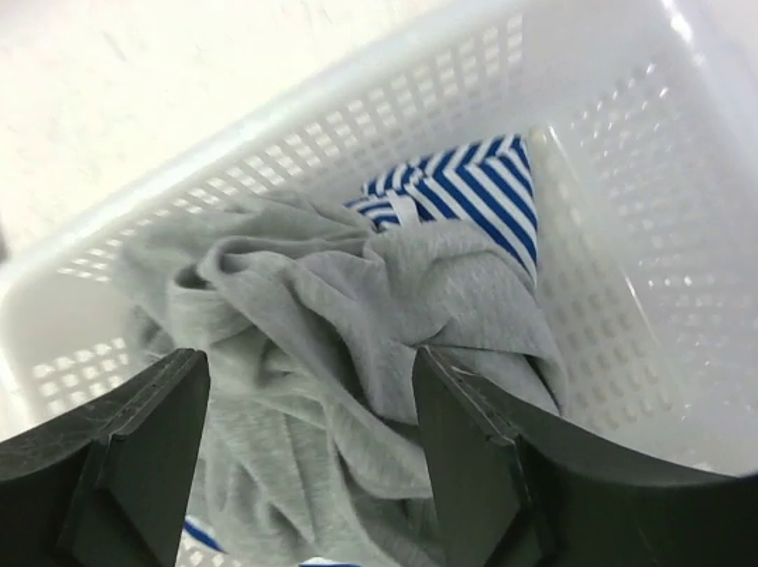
1. Would the centre of the photo get closer to the white perforated plastic basket at (586, 48) if the white perforated plastic basket at (586, 48) were nudged slightly rightward?
(1) no
(2) yes
(1)
2. Sorting detections by x descending, would the white perforated plastic basket at (586, 48) come before or after an object sitting exactly at the image centre?
(1) before
(2) after
(1)
